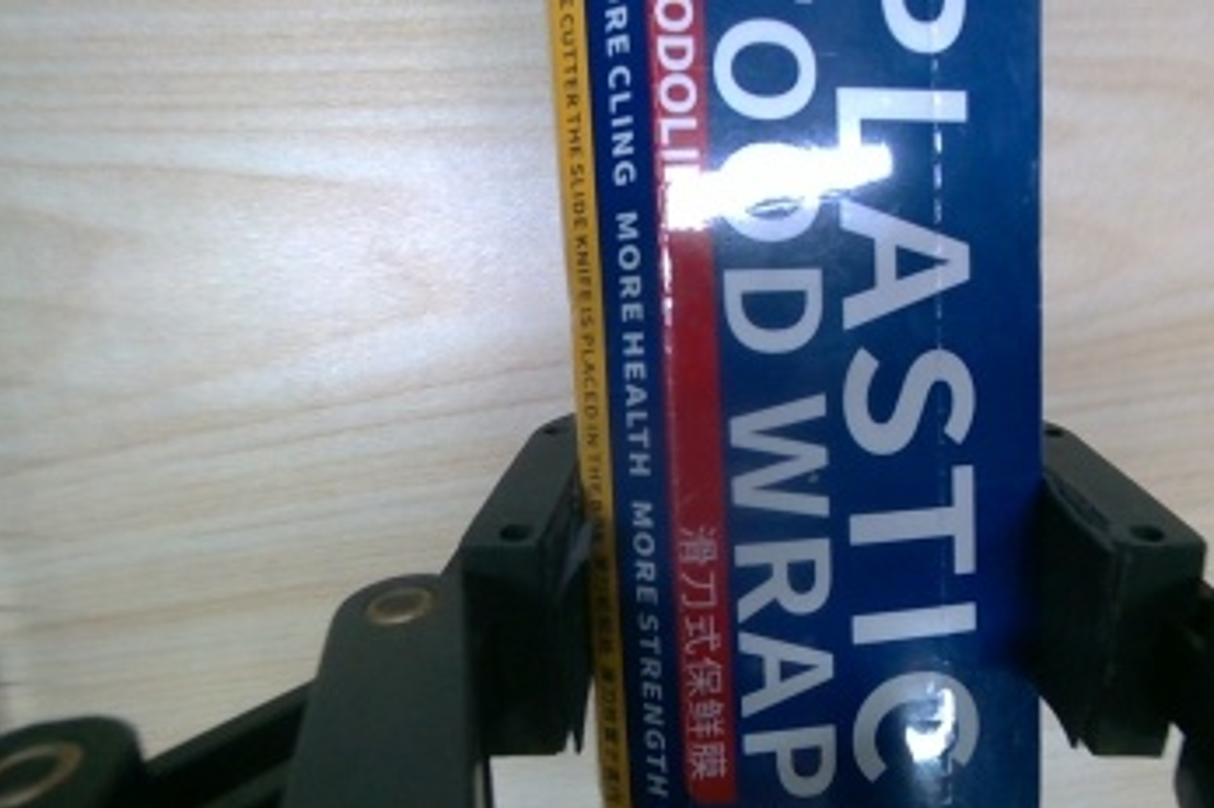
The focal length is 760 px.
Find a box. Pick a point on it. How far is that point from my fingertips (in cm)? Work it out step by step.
Where the fingertips would meet: pixel (785, 470), depth ≈ 11.4 cm
Box: pixel (799, 138), depth ≈ 7.4 cm
Forward = object depth - fingertip depth = 7.4 - 11.4 = -4.0 cm
Right of the fingertips ≈ -0.2 cm
Down from the fingertips ≈ -3.5 cm
Total distance = sqrt(forward^2 + right^2 + down^2) = sqrt((-4.0)^2 + (-0.2)^2 + (-3.5)^2) = 5.3 cm
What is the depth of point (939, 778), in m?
0.079
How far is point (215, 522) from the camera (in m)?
0.127
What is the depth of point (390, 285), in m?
0.126
